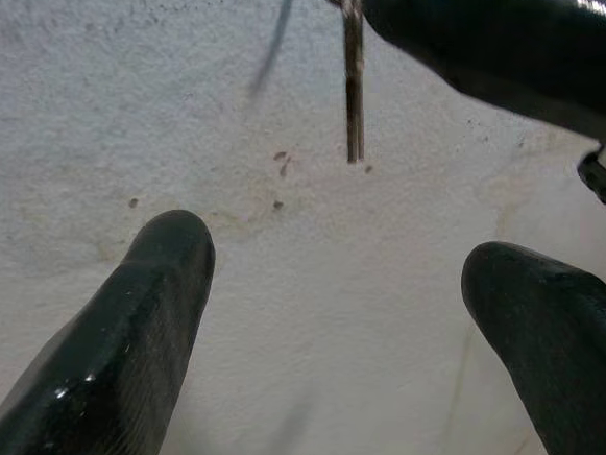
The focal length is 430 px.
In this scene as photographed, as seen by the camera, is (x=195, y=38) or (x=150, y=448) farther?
(x=195, y=38)

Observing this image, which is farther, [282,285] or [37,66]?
[282,285]

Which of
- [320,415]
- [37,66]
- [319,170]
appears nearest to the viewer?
[37,66]

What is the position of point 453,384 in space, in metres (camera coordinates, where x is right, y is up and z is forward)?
(0.142, -0.149, 0.394)

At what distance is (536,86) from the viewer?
0.08m

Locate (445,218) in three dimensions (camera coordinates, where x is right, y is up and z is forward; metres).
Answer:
(0.095, 0.006, 0.277)

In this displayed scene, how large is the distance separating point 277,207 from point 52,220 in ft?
0.33

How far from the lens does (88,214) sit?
7.17 inches

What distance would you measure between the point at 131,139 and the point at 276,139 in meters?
0.06

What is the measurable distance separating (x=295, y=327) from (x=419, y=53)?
0.21m

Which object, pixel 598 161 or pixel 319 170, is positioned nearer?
pixel 598 161

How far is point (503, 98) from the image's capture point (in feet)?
0.30

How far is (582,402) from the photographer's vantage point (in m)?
0.06

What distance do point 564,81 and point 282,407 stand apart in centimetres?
28.1

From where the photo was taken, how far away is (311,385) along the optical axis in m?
0.31

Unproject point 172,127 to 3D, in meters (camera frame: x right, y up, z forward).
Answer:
(-0.055, 0.042, 0.180)

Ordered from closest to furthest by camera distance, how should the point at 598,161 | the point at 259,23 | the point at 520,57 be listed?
the point at 520,57 < the point at 598,161 < the point at 259,23

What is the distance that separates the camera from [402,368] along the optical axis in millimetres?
346

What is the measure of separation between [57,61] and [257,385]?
0.709 feet

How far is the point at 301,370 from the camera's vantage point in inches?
11.55

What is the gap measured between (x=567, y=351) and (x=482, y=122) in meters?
0.21

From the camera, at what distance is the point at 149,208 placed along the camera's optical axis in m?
0.19

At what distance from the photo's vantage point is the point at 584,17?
7.7 centimetres
